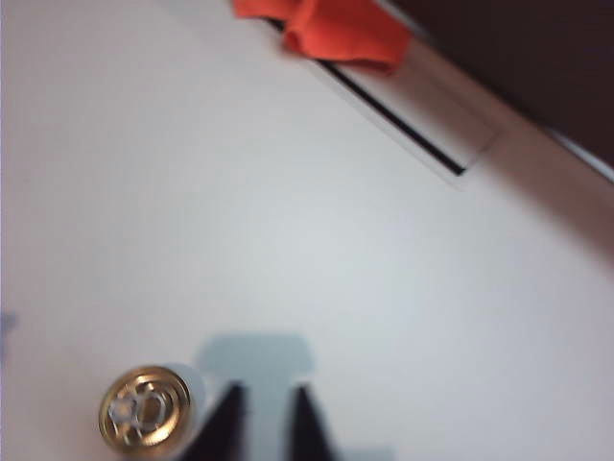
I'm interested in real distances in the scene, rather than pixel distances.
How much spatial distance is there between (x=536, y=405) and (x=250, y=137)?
1.210 feet

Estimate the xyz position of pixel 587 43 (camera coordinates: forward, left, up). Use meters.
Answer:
(0.429, -0.270, 0.182)

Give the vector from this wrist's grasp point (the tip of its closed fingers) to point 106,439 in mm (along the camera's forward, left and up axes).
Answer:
(171, 116, -91)

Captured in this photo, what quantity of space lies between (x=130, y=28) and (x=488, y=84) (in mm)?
432

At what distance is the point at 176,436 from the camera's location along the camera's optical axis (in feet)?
0.92

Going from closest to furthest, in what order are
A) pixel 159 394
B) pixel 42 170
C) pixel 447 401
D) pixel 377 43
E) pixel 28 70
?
pixel 159 394, pixel 447 401, pixel 42 170, pixel 28 70, pixel 377 43

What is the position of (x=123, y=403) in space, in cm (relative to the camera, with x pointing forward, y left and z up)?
(27.0, 11.6, -10.7)

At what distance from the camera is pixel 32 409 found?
32.1 centimetres

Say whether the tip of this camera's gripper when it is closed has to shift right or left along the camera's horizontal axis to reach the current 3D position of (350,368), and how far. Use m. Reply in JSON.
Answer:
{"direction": "right", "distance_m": 0.041}

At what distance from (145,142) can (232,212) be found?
0.376 feet

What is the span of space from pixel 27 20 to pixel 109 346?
376mm

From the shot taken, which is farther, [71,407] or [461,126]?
[461,126]

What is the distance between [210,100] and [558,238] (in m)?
0.40

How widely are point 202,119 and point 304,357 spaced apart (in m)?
0.26

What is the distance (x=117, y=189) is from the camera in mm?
407

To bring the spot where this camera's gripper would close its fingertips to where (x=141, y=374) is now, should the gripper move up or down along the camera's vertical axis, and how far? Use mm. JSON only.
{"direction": "down", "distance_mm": 55}

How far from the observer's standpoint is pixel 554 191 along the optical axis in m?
0.49

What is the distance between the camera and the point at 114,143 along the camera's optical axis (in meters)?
0.43

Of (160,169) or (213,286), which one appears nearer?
(213,286)

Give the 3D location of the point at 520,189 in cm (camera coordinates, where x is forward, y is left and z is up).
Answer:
(48.6, -23.1, 4.4)

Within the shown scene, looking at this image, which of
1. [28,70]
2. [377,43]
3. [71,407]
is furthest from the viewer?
[377,43]

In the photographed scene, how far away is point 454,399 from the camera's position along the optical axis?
0.38 meters

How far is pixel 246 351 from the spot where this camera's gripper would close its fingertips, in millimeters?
279

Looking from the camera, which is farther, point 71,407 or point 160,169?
point 160,169

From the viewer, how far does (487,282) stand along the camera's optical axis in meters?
0.43

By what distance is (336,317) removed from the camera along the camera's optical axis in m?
0.39

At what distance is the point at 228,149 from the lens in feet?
1.46
